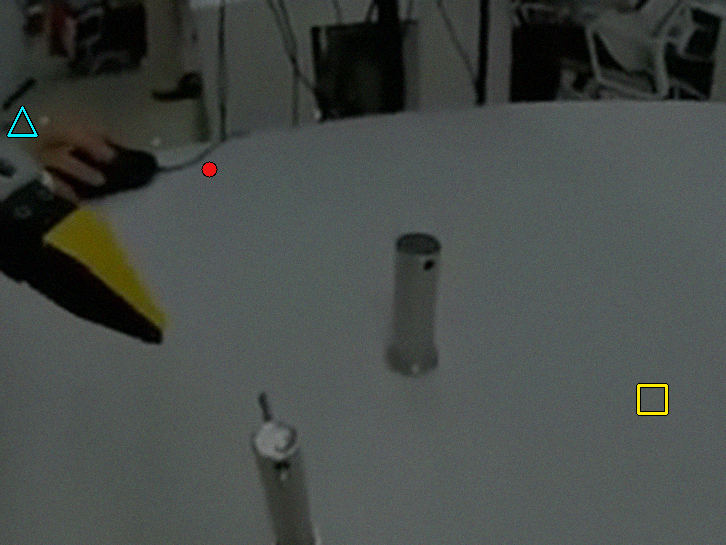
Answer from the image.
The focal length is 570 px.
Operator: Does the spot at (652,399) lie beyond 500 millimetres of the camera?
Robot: no
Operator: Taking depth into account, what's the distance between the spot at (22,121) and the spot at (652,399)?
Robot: around 4183 millimetres
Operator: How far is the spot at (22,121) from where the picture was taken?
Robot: around 3383 millimetres
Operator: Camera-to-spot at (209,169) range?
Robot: around 473 millimetres
